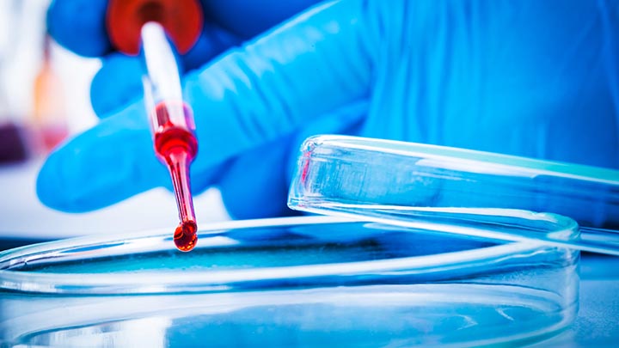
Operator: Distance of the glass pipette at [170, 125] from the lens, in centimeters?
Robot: 16.6 cm
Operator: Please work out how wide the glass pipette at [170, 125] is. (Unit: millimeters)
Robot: 7 mm
